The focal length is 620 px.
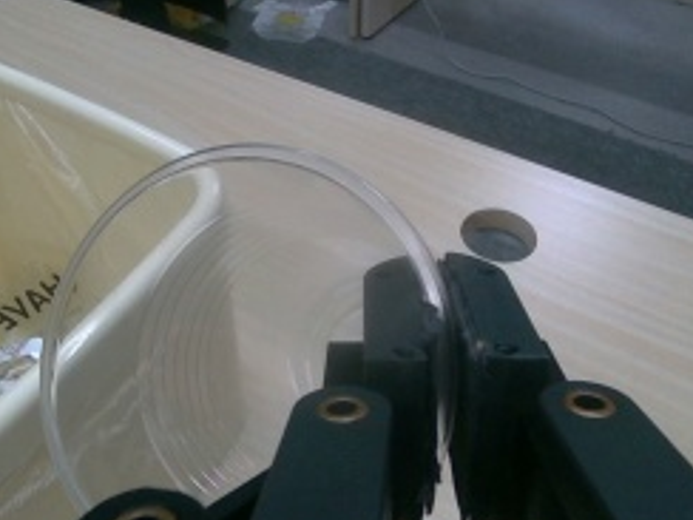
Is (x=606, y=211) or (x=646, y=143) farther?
(x=646, y=143)

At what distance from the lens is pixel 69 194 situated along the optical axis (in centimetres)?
27.3

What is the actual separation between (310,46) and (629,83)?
0.90 m

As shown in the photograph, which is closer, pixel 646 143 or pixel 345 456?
pixel 345 456

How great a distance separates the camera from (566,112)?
1587 millimetres

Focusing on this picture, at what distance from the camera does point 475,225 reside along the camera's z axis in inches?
16.48

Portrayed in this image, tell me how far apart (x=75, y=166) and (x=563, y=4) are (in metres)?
2.09

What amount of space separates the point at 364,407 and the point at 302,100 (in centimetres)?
45.8

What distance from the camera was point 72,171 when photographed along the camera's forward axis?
0.852 feet

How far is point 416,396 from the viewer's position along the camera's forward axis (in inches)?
3.08

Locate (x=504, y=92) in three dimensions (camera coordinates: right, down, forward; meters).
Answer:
(0.427, -0.451, 1.647)

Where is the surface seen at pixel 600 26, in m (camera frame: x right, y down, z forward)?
(0.799, -0.730, 1.898)

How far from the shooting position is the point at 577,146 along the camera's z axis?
1.50 m

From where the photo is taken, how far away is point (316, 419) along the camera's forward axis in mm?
68

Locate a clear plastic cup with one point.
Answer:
(222, 333)

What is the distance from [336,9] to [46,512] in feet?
6.36

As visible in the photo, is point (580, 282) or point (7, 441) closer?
point (7, 441)

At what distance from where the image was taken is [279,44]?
5.844ft
